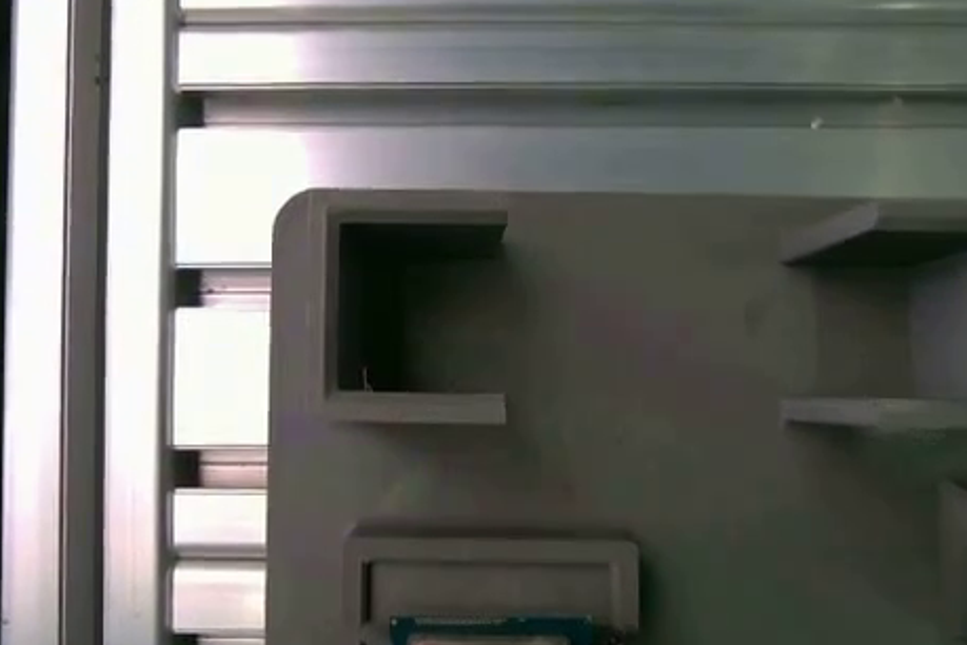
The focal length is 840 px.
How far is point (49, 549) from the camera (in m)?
0.182
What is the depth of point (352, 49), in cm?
18.6
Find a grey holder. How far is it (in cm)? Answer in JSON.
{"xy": [961, 289], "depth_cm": 15.7}
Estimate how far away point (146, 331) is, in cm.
18.4
